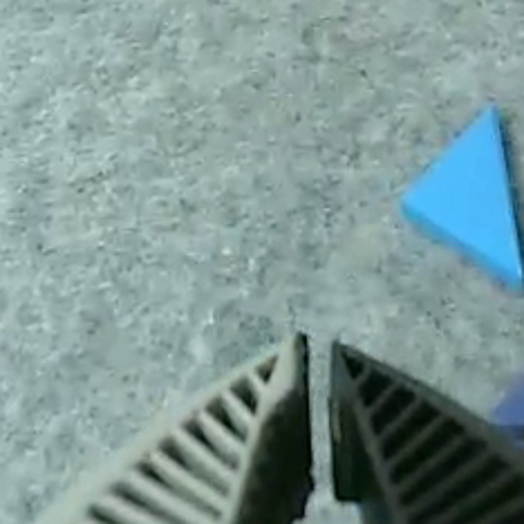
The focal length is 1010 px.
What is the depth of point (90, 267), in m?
0.231
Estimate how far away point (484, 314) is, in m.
0.207
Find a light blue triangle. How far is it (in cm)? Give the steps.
Location: (460, 198)
Endpoints: (405, 214), (511, 196)
Size in pixels = sqrt((511 - 405)^2 + (214 - 196)^2) = 108 px
Actual size ≈ 2.4 cm
Distance = focal length * actual size / size in pixels = 1010 * 2.4 / 108 = 22.4 cm
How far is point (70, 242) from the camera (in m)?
0.235
